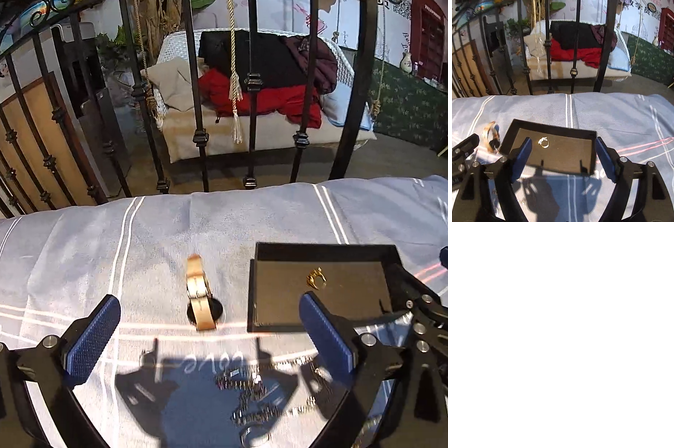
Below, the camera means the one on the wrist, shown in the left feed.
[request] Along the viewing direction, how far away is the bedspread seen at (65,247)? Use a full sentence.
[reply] In this image, the depth of the bedspread seen at (65,247) is roughly 0.279 meters.
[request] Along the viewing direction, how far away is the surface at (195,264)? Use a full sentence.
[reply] In this image, the depth of the surface at (195,264) is roughly 0.229 meters.
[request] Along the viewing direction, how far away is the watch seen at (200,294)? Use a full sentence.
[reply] In this image, the depth of the watch seen at (200,294) is roughly 0.197 meters.
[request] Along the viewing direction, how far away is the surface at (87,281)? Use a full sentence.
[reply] In this image, the depth of the surface at (87,281) is roughly 0.245 meters.
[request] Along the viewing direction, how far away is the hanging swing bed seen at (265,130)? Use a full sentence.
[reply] In this image, the depth of the hanging swing bed seen at (265,130) is roughly 0.899 meters.
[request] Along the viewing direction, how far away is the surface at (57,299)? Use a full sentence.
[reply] In this image, the depth of the surface at (57,299) is roughly 0.222 meters.
